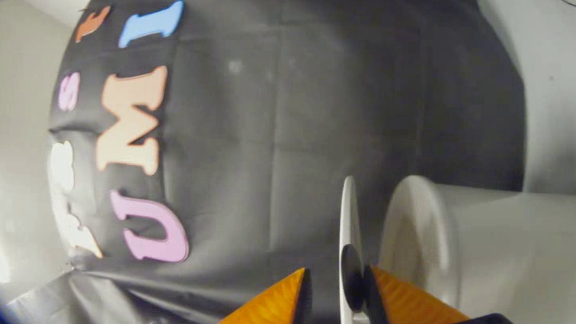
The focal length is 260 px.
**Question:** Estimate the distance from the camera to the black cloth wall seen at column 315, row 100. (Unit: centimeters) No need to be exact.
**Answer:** Relative to the camera, the black cloth wall seen at column 315, row 100 sits at a depth of 59 centimetres.

